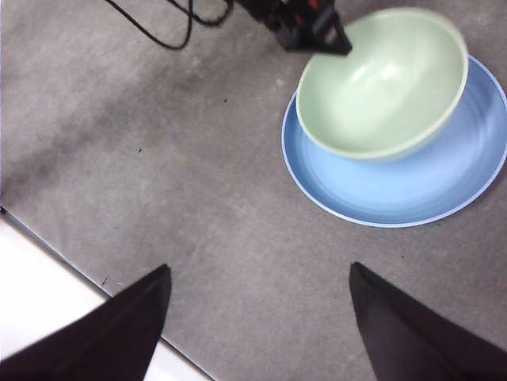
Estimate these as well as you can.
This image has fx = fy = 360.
1. Going sideways, which direction moves the gripper away from the plate located at x=412, y=186: right or left?
left
2. In terms of horizontal position, is the gripper to the right of the bowl located at x=380, y=79? Write 1 for yes and 0 for no.
0
3. Regarding the picture, is the plate located at x=412, y=186 down or up from the bowl located at x=380, y=79?
down
4. fingertips short of the plate located at x=412, y=186 after moving the gripper 0.3 meters forward? Write 1 for yes and 0 for no.
0
